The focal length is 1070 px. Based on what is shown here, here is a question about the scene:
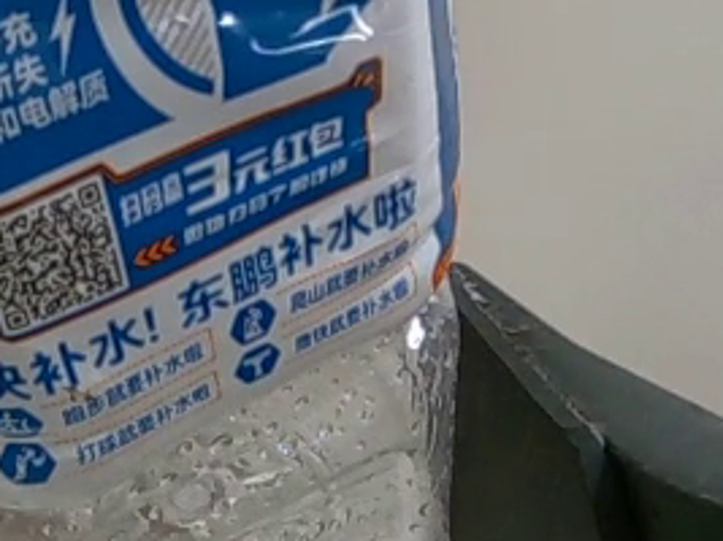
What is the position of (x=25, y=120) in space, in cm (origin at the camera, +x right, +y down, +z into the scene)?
(-2.4, -1.1, 7.3)

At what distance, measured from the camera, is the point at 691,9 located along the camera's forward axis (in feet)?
1.993

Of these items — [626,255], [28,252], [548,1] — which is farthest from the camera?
[626,255]

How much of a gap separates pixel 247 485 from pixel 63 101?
4.9cm

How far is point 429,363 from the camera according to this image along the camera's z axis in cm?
11.7

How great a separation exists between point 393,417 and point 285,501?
1.4 centimetres

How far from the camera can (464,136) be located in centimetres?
66.4

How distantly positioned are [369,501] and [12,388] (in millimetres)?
46

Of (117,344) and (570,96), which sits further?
(570,96)

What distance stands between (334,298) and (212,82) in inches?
1.09

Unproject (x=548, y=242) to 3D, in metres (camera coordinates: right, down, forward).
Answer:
(0.112, -0.019, 0.676)

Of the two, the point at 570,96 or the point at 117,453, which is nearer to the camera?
the point at 117,453

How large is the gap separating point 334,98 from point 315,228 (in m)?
0.012

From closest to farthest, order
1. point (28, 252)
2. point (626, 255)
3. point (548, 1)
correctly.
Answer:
point (28, 252)
point (548, 1)
point (626, 255)

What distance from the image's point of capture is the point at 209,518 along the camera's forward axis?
10.7 cm

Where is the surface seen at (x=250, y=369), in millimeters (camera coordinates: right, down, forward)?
(-10, 9, 99)

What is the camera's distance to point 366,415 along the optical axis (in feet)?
0.369

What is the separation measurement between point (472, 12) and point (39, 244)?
584mm

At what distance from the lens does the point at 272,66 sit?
0.082 meters

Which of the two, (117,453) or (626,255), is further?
(626,255)

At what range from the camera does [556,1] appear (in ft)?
2.039

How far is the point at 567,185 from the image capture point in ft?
2.166

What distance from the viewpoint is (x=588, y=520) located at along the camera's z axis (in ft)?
0.291
